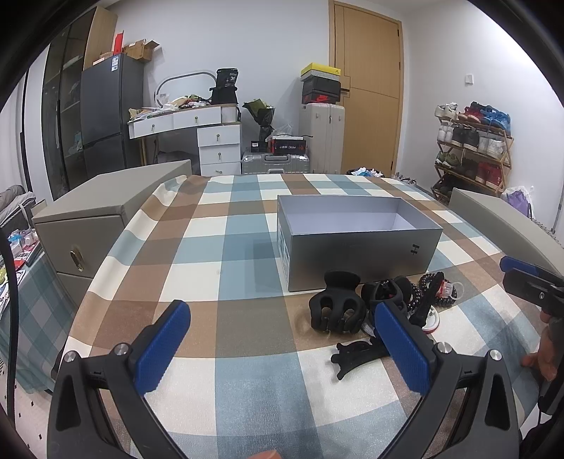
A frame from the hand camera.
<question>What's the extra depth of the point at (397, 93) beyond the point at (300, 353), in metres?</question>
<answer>1.61 m.</answer>
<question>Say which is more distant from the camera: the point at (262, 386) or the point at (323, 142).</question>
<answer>The point at (323, 142).</answer>
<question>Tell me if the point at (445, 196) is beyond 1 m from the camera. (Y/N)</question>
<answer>Y.</answer>
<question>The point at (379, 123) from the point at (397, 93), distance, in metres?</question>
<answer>0.48 m.</answer>
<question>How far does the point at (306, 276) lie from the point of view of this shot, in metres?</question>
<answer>0.20 m.</answer>
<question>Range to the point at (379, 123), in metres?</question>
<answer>1.96 m.</answer>
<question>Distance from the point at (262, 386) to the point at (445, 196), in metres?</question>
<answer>1.81 m.</answer>
